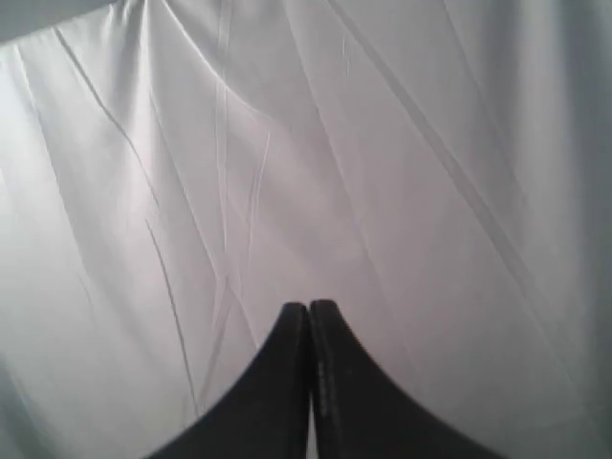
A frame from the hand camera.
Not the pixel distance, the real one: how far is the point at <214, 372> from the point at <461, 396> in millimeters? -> approx 470 millimeters
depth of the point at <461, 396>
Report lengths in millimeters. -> Around 815 millimeters.
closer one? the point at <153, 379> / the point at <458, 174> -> The point at <458, 174>.
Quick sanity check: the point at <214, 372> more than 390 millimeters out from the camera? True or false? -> True.
